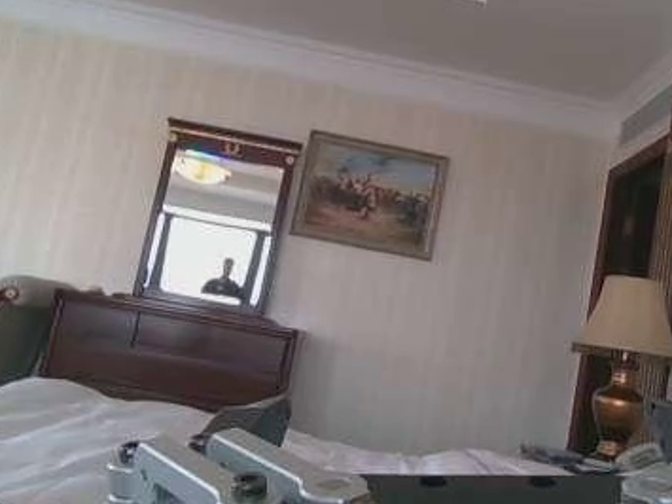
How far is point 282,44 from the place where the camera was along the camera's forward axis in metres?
4.246

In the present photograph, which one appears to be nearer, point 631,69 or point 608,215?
point 631,69

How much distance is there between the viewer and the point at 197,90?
13.872 ft

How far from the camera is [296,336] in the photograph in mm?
3611

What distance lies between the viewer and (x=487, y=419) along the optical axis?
4002 millimetres

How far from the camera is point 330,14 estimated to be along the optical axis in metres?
3.793

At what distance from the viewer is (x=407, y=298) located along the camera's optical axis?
13.403 ft

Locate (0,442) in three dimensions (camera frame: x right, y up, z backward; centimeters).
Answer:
(-58.3, -33.5, -139.3)

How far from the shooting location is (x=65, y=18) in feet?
14.050

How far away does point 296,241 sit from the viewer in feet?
13.549

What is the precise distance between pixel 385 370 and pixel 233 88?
5.826 feet

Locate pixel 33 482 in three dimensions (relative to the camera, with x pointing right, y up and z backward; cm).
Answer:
(-44.4, -34.2, -117.0)

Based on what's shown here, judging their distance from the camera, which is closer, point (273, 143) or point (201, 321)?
point (201, 321)

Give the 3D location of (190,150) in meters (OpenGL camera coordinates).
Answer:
(-0.776, 0.552, -4.158)

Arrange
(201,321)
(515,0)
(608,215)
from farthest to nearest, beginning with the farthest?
(608,215)
(201,321)
(515,0)

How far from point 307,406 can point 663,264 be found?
198.7cm

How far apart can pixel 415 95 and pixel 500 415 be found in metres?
1.860

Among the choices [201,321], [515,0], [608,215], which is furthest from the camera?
[608,215]

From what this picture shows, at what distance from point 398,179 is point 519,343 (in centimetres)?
114.2

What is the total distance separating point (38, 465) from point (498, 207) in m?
3.248

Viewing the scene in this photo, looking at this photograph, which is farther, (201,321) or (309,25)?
(309,25)

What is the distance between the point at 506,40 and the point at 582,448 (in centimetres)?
216.6

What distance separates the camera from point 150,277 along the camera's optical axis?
406.5 cm
